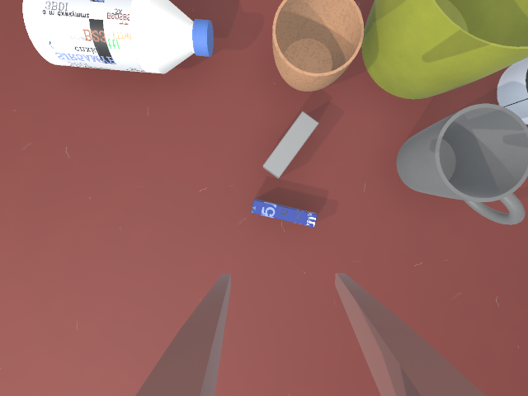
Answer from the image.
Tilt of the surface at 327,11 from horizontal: 85 deg
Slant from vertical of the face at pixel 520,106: 0 deg
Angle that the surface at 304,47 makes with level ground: 0 deg
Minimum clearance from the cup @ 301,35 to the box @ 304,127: 0.020 meters
